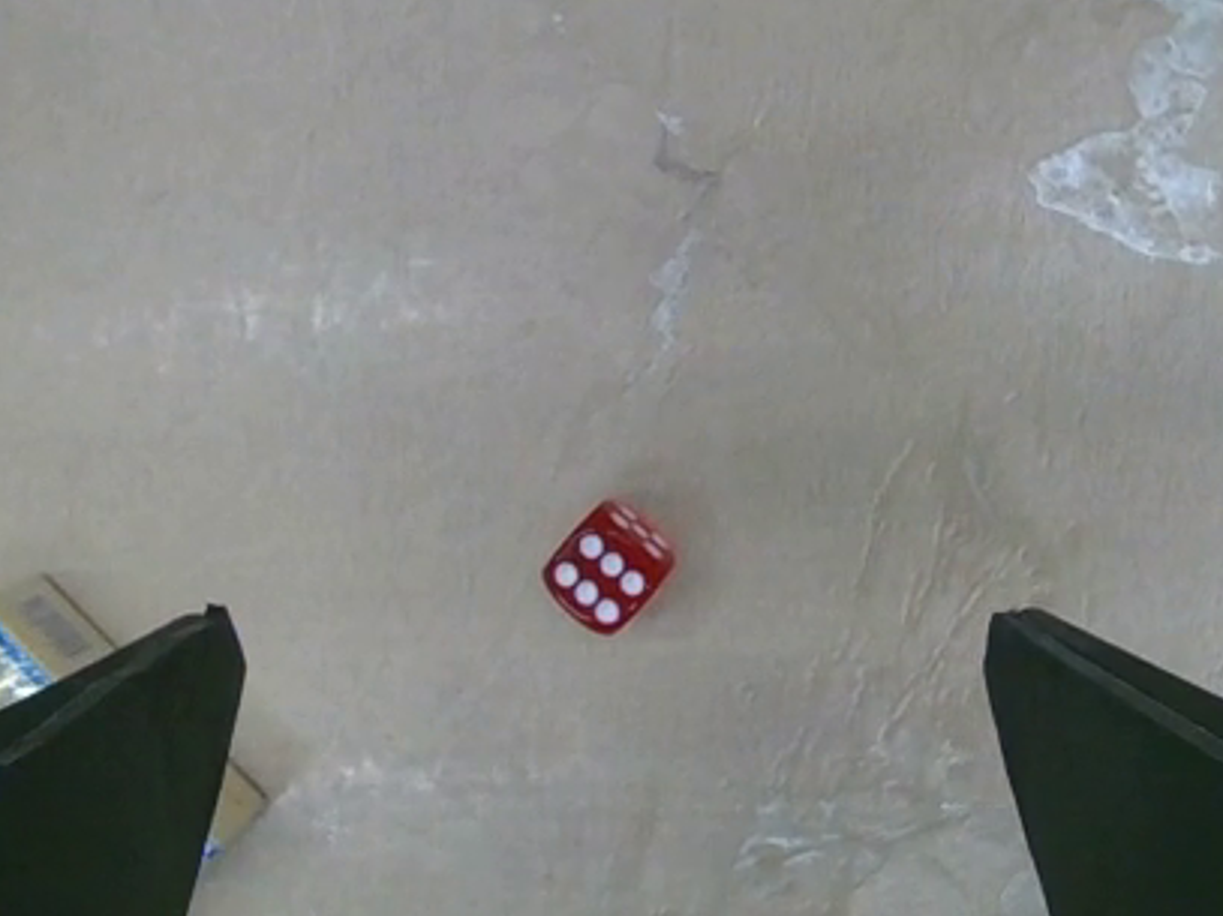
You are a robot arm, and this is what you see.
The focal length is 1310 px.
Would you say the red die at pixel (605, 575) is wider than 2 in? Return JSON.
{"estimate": false}
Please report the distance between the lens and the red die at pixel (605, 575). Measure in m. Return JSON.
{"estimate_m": 0.226}
